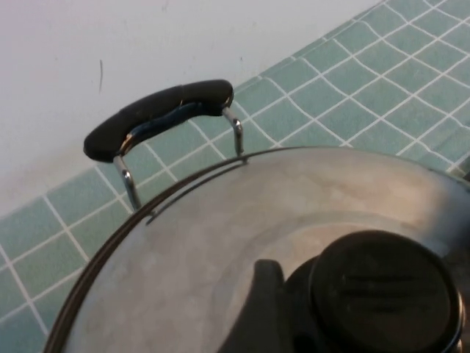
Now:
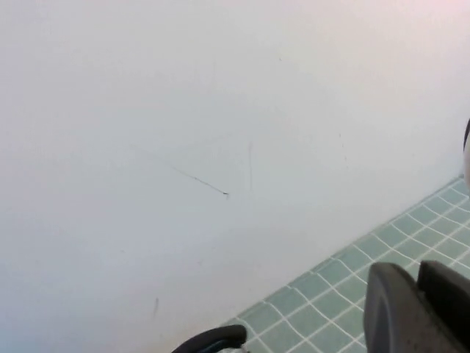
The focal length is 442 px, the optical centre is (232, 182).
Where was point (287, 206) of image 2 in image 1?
out of view
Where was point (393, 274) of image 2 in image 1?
on the gripper
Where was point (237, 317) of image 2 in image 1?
hidden
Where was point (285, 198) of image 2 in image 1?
out of view
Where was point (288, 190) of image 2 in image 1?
out of view
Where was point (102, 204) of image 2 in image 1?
out of view
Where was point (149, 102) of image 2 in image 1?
out of view
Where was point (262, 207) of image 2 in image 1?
out of view
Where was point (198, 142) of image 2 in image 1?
out of view
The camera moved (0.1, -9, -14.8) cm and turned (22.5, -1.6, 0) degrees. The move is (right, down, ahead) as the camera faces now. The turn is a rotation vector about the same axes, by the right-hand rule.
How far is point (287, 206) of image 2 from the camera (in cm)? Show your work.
Match in image 1: out of view, so can't triangulate
Depth ≈ 58.9 cm
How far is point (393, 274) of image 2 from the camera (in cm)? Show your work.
Match in image 1: it moves with the camera, so can't triangulate
Depth ≈ 10.2 cm
